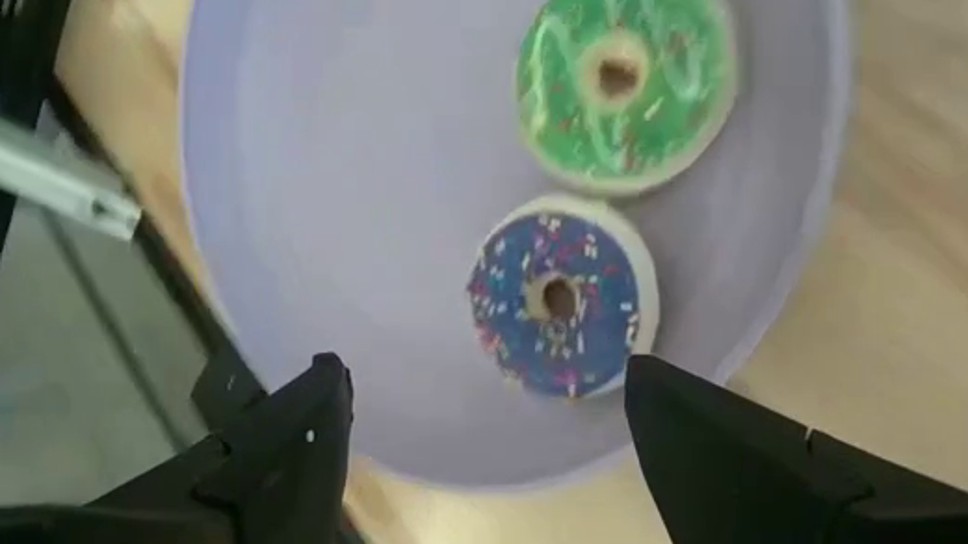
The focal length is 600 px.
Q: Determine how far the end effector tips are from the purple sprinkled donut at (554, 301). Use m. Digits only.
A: 0.044
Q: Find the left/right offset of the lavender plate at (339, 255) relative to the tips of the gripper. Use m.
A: left by 0.042
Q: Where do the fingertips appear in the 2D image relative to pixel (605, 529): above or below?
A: above
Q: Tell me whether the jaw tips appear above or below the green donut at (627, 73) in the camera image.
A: below
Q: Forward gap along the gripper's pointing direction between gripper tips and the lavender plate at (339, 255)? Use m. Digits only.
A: 0.090
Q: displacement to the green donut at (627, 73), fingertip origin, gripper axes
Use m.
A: right by 0.032 / up by 0.051 / forward by 0.044
